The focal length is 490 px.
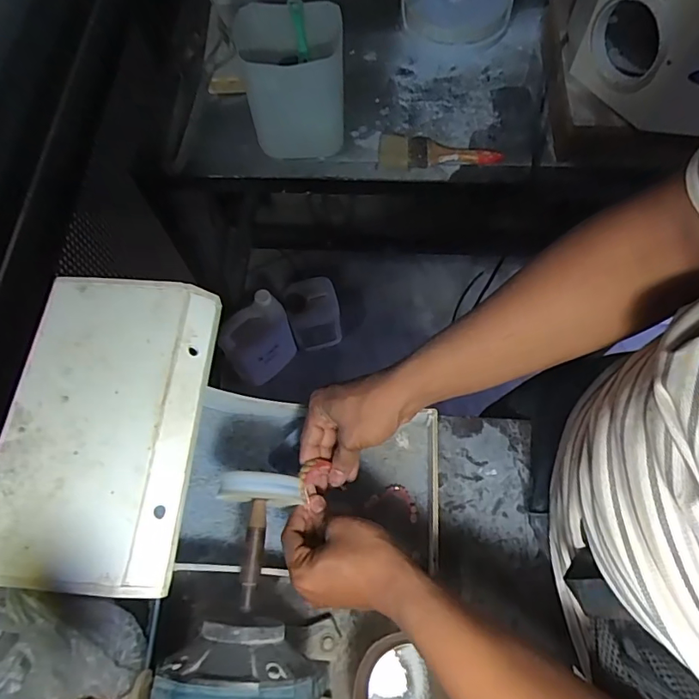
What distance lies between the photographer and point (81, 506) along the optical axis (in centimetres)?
27.6

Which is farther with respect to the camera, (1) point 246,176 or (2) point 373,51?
(2) point 373,51

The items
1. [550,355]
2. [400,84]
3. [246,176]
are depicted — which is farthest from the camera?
[400,84]

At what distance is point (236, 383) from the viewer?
1.321 metres

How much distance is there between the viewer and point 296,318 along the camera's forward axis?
1294 mm

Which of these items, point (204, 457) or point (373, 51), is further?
point (373, 51)

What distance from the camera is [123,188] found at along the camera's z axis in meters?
0.995

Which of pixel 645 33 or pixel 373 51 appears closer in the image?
pixel 645 33

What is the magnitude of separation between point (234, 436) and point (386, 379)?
10.02 inches

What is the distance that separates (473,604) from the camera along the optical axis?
1.770 feet

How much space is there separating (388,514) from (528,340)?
0.276 m

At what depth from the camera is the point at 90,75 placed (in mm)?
800

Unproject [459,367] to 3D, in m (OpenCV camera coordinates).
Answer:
(0.097, 0.015, 0.430)

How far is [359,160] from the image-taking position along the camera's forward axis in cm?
80.9

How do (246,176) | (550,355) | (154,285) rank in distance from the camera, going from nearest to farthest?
(154,285) → (550,355) → (246,176)

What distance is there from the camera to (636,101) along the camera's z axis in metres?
0.691

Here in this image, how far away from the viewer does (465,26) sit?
2.924ft

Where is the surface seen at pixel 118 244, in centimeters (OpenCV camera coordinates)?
(-50.7, -23.1, 107.8)

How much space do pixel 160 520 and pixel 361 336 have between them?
3.995 feet

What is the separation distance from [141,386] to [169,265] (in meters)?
0.924

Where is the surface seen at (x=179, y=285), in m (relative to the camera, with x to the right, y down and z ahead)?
(-0.113, -0.043, 0.326)

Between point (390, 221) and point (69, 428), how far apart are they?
1221 mm

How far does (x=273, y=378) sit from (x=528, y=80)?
0.915 m
